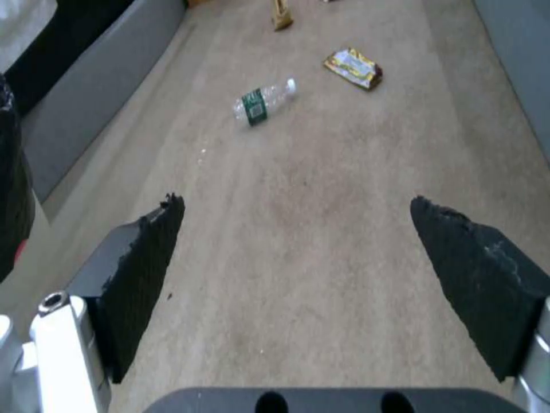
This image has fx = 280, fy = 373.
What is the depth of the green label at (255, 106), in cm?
74.2
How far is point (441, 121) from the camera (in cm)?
56.4
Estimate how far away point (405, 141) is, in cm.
56.8
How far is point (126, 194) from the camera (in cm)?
78.2
